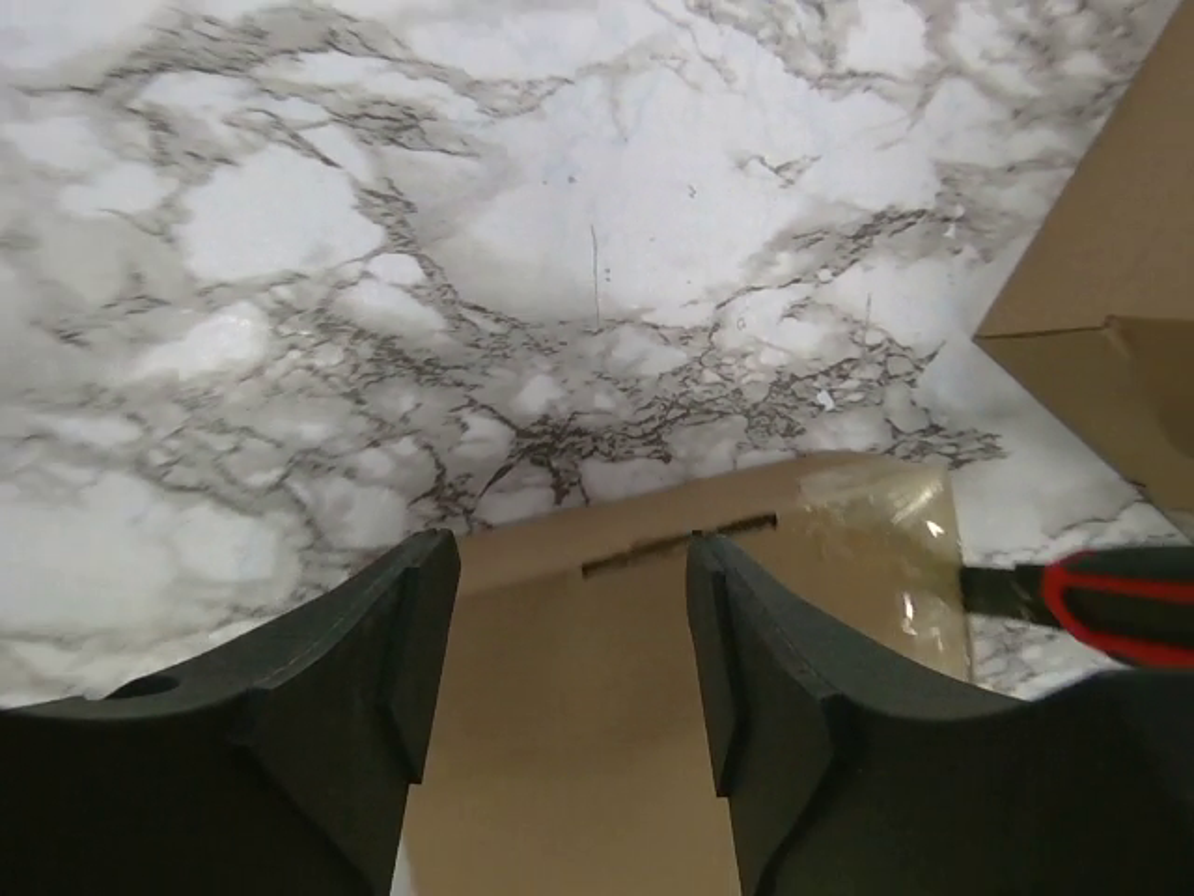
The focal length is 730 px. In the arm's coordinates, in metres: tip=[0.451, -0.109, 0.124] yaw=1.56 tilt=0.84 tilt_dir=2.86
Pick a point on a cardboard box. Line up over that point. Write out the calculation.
Cardboard box: at (1088, 325)
Spot straight below the gripper: (496, 491)
Gap right in the picture ~ 0.194 m
Gap up in the picture ~ 0.056 m
Picture right, in the arm's axes = (cos(yaw), sin(yaw)) = (cos(1.56), sin(1.56)) = (0.011, 1.000)
Picture up, in the arm's axes = (-sin(yaw), cos(yaw)) = (-1.000, 0.011)
Move = gap right * picture right + gap up * picture up = 0.194 * (0.011, 1.000) + 0.056 * (-1.000, 0.011) = (-0.054, 0.195) m
New position = tip + move = (0.451, -0.109) + (-0.054, 0.195) = (0.397, 0.086) m
Length of the move = sqrt((-0.054)**2 + 0.195**2) = 0.202 m
Lined up already (within 0.02 m)? 0.202 >= 0.02, so no
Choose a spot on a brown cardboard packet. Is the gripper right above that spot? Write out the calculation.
Brown cardboard packet: at (569, 779)
Spot straight below the gripper: (496, 491)
Gap right in the picture ~ 0.010 m
Gap up in the picture ~ -0.072 m
Picture right, in the arm's axes = (cos(yaw), sin(yaw)) = (cos(1.56), sin(1.56)) = (0.011, 1.000)
Picture up, in the arm's axes = (-sin(yaw), cos(yaw)) = (-1.000, 0.011)
Move = gap right * picture right + gap up * picture up = 0.010 * (0.011, 1.000) + (-0.072) * (-1.000, 0.011) = (0.072, 0.009) m
New position = tip + move = (0.451, -0.109) + (0.072, 0.009) = (0.523, -0.100) m
Length of the move = sqrt(0.072**2 + 0.009**2) = 0.073 m
Lined up (within 0.02 m)? 0.073 >= 0.02, so no
